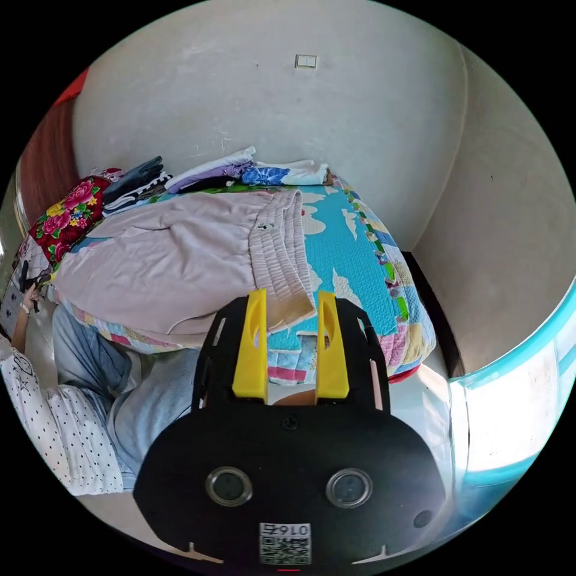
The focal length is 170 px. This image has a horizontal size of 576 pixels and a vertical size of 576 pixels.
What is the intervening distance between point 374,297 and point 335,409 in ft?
0.836

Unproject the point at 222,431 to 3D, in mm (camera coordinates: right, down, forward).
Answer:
(-22, 44, 41)

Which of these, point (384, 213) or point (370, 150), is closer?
point (370, 150)

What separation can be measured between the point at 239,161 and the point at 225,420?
2.878 feet

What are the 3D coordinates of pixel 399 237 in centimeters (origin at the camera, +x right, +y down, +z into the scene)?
(95.2, -48.7, 125.0)

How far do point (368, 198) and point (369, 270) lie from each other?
1.017 m

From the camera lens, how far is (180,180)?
617 millimetres

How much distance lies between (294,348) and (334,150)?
109.9 cm

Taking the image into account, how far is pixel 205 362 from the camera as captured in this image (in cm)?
6.8

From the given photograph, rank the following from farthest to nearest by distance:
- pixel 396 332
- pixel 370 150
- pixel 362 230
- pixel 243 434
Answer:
pixel 370 150, pixel 362 230, pixel 396 332, pixel 243 434

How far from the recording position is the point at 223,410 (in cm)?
4.7

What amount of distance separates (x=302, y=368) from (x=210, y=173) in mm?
848

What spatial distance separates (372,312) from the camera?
0.250 meters

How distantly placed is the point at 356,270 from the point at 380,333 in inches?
4.93

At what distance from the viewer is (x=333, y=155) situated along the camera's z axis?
79.4cm

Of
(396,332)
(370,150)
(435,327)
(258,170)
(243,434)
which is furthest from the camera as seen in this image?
(435,327)

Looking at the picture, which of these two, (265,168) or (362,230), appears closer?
(362,230)

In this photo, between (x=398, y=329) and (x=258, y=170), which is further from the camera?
(x=258, y=170)

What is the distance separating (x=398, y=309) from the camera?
0.830ft

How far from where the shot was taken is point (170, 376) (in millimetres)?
258

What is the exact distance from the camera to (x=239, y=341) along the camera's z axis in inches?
3.09

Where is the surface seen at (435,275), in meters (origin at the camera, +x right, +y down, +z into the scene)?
(1.208, -0.146, 1.094)

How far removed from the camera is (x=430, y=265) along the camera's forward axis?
3.756 feet
